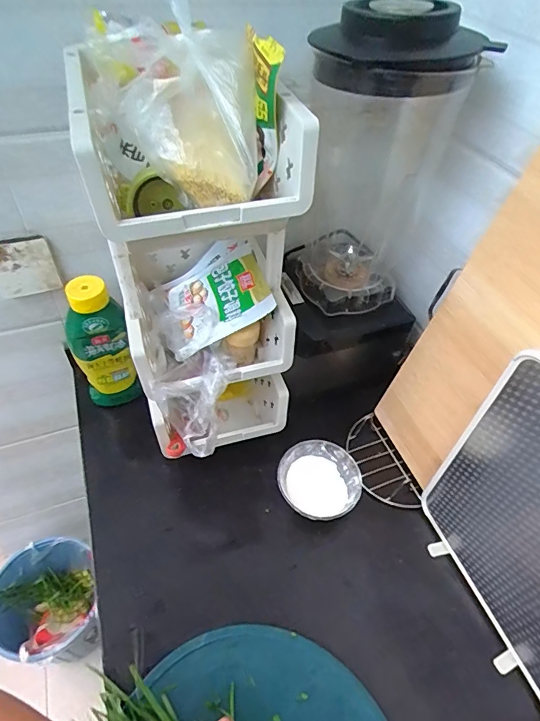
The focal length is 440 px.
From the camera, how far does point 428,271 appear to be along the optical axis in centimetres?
76.3

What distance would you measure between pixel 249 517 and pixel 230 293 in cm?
33.0

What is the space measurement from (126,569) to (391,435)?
454 mm

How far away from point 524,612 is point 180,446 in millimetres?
466

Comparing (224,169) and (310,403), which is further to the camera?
(310,403)

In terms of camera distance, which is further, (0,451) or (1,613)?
(1,613)

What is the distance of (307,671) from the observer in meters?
0.528

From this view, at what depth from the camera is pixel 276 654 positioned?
53.8 cm

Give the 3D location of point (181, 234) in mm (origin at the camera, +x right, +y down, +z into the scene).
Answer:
(-80, -114, 400)

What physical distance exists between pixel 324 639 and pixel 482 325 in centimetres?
44.4

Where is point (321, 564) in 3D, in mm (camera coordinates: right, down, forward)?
(71, 284, 617)

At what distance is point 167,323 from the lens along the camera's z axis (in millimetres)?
600

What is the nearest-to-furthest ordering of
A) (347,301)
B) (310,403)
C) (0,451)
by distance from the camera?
(347,301) → (310,403) → (0,451)

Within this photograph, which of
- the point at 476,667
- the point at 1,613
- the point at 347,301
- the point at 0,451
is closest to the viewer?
the point at 476,667

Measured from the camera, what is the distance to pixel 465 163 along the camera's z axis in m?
0.597

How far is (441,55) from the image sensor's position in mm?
472

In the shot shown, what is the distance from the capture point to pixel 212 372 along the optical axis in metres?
0.550

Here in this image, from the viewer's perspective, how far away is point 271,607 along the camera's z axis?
1.891 ft

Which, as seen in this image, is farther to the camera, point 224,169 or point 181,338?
point 181,338

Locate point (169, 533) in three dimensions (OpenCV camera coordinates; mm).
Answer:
(-145, 250, 640)

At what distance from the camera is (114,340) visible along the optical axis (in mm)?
670

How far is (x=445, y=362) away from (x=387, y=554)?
28.6cm

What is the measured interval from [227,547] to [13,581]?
2.412 ft
